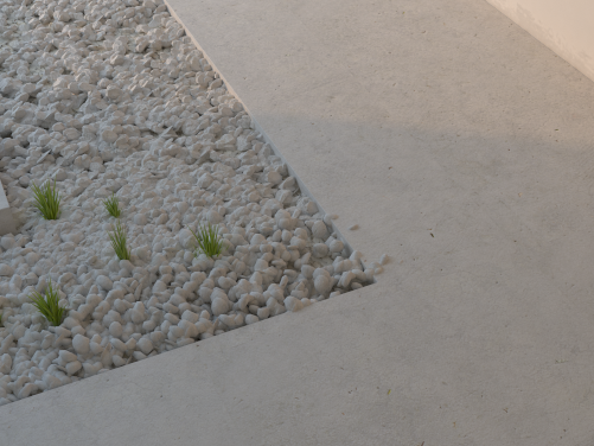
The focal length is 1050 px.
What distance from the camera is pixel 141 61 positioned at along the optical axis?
151 inches

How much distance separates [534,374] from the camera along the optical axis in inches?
97.1

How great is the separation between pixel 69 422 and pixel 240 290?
0.58 m

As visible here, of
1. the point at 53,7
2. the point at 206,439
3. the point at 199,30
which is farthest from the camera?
the point at 53,7

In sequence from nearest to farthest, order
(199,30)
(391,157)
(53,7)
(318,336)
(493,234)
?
(318,336)
(493,234)
(391,157)
(199,30)
(53,7)

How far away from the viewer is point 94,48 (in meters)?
3.95

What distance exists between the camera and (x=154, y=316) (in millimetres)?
2704

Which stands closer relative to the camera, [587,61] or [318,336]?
[318,336]

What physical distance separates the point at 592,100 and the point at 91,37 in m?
1.87

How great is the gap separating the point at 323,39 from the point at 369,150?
0.74 meters

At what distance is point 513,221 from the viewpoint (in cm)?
292

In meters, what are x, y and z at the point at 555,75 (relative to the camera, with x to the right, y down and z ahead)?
(0.87, -0.49, 3.53)

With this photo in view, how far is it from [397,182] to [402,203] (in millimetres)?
105

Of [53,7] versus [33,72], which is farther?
[53,7]

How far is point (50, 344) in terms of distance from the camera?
2.66 m

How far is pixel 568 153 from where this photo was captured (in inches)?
125

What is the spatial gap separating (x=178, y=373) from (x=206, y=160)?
98 centimetres

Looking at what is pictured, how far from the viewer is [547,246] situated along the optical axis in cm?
283

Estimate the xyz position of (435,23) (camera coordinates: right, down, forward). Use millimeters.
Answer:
(510, -734, 3865)

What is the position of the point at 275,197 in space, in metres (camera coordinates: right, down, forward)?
(-0.06, -0.08, 3.15)

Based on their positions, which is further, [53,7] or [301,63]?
[53,7]

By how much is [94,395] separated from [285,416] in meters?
0.47

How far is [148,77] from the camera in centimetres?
376
